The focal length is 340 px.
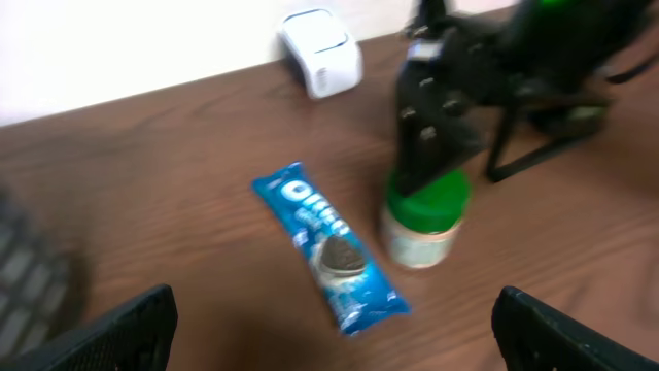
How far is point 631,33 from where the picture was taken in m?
0.159

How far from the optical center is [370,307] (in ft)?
0.871

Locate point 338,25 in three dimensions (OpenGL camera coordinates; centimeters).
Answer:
(1.0, 24.6, -50.9)

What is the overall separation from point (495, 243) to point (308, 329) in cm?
19.8

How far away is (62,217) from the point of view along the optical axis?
1.180 feet

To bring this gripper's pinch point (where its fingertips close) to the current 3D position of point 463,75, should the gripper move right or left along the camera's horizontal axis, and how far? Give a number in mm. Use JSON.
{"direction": "right", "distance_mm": 74}

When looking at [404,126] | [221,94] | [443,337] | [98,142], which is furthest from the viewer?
[221,94]

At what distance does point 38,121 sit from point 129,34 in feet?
0.613

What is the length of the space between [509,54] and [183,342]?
0.308 metres

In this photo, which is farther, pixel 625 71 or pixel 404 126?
pixel 625 71

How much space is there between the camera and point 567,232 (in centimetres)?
33.5

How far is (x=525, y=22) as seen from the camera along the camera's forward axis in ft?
0.570

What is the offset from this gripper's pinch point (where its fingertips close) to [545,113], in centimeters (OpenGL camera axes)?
(12.5, 7.6, -9.8)

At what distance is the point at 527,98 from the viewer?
17.0 cm

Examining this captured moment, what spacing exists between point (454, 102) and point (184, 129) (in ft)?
1.291

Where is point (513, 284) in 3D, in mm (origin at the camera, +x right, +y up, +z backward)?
(163, -89, -298)

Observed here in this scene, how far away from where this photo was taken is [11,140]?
454mm

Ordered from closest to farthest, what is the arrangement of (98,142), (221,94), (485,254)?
(485,254)
(98,142)
(221,94)

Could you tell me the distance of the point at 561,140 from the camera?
0.228 metres

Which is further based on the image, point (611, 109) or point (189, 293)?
point (611, 109)

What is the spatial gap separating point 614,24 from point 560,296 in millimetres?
228

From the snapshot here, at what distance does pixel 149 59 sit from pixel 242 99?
0.153 meters

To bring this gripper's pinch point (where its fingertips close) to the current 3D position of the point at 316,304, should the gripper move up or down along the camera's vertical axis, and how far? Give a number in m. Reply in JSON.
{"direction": "down", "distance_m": 0.069}

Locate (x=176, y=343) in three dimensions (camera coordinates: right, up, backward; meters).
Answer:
(-0.126, -0.127, -0.268)

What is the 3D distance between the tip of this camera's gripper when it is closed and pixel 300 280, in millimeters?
218

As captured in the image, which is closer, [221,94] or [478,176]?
[478,176]

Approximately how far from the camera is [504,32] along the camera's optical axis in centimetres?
18.8
